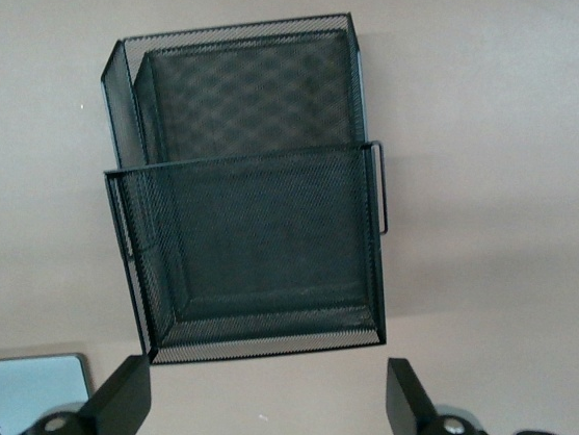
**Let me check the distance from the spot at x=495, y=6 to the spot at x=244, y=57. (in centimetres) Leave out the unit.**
30.5

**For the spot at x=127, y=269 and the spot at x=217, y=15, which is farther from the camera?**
spot at x=217, y=15

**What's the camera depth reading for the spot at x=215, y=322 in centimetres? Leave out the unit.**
48.2

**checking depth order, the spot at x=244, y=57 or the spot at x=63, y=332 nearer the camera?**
spot at x=244, y=57

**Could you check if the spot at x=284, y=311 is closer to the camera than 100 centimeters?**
yep

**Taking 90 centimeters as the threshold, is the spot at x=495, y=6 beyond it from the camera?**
nope

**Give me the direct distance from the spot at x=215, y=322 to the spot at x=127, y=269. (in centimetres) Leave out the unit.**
13.7

